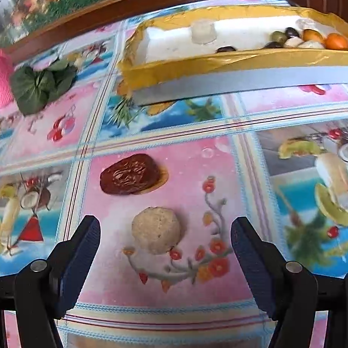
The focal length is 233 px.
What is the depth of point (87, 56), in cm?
38.9
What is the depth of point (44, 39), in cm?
104.6
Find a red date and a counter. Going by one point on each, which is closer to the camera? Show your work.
Red date: pixel (129, 179), depth ≈ 16.1 cm
Counter: pixel (301, 109), depth ≈ 18.6 cm
Compare the depths: 16.1 < 18.6
Closer to the camera: red date
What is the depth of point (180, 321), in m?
0.110
